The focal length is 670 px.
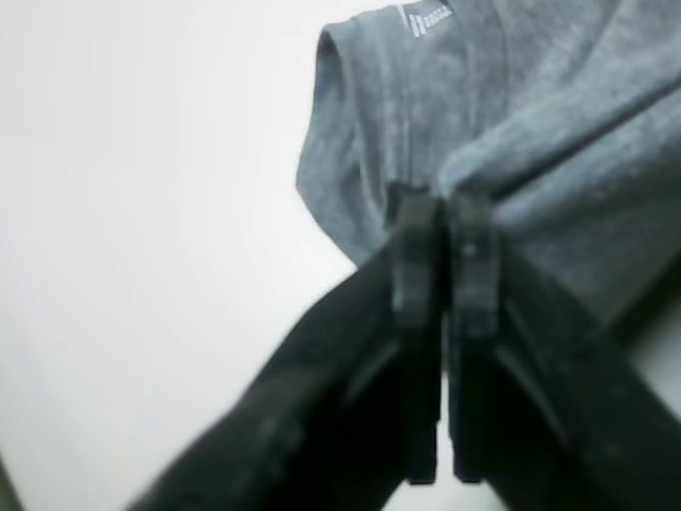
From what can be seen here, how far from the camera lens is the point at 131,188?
1.025 feet

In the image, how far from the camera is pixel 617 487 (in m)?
0.057

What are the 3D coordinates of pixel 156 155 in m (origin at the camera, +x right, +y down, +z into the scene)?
(-0.078, -0.043, 0.312)

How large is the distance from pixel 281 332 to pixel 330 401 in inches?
8.18

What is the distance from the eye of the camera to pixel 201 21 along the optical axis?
0.317 m

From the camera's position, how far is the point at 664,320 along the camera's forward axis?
24.6cm

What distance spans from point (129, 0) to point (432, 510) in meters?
0.262

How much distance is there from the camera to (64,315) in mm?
310

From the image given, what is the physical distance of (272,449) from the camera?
0.070m

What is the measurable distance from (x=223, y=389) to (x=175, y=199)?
0.085m

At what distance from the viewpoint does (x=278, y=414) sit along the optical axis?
7.4 cm

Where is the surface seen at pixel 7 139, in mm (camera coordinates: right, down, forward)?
(-147, -52, 332)

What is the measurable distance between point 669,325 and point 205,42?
23.4cm

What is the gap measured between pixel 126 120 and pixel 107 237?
5.3 centimetres

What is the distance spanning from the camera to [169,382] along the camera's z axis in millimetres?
293

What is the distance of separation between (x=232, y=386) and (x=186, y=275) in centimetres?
5.2

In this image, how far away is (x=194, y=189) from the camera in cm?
30.5

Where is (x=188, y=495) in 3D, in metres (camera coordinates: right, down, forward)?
(-0.014, 0.023, 0.066)
